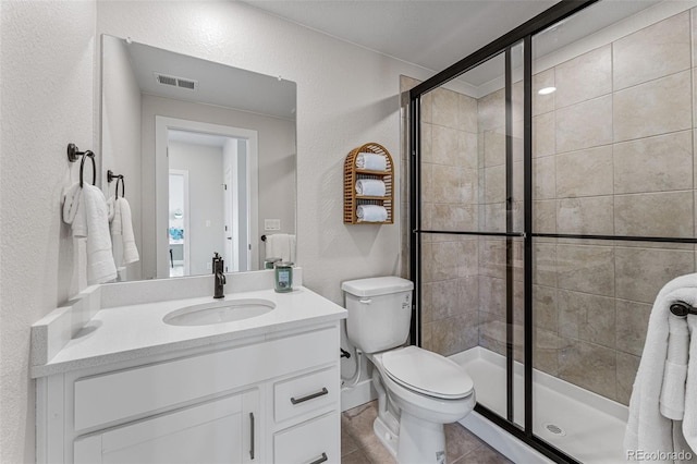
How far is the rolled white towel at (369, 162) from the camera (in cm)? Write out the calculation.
Edges: (356, 160), (387, 163)
True span ≈ 19.6 cm
Span in the image = √((387 − 356)² + (163 − 160)²) = 31 px
Focal length ≈ 300 px
Depth = focal length × true span / span in the image = 300 × 19.6 / 31 = 189.7 cm
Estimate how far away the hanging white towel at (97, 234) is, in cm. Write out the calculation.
Edges: (96, 186), (102, 283)
True span ≈ 31.4 cm
Span in the image = √((102 − 96)² + (283 − 186)²) = 97 px
Depth = focal length × true span / span in the image = 300 × 31.4 / 97 = 97.1 cm
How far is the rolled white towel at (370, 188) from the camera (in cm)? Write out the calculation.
Edges: (355, 187), (385, 188)
True span ≈ 19.0 cm
Span in the image = √((385 − 355)² + (188 − 187)²) = 30 px
Depth = focal length × true span / span in the image = 300 × 19.0 / 30 = 190.0 cm
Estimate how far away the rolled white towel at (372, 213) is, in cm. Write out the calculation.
Edges: (356, 213), (388, 213)
True span ≈ 19.7 cm
Span in the image = 388 − 356 = 32 px
Depth = focal length × true span / span in the image = 300 × 19.7 / 32 = 184.7 cm
